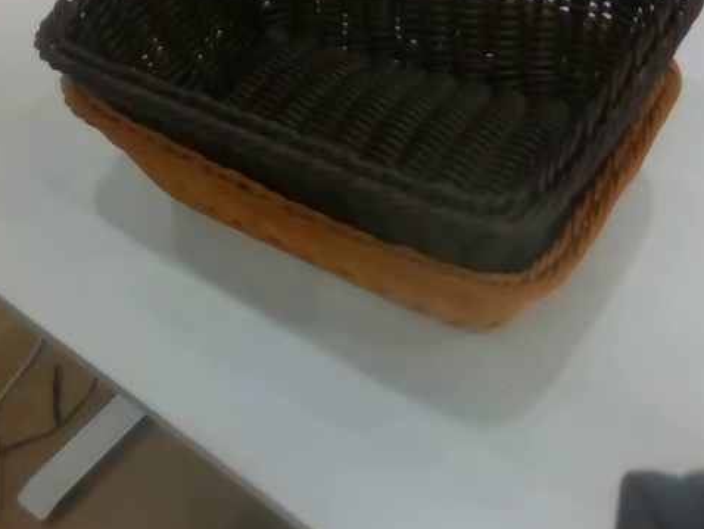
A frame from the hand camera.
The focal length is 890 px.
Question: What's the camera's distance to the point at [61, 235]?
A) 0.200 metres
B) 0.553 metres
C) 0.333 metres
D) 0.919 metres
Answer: B

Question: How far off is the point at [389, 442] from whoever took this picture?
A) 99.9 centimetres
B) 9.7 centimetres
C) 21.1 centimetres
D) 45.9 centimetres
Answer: D

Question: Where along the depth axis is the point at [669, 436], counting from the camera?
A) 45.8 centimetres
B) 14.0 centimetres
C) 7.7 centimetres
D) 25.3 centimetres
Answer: A

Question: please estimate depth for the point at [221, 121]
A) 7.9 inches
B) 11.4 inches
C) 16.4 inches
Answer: C

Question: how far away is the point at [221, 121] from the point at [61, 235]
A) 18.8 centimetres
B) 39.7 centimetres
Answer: A

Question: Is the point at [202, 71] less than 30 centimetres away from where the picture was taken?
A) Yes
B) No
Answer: B

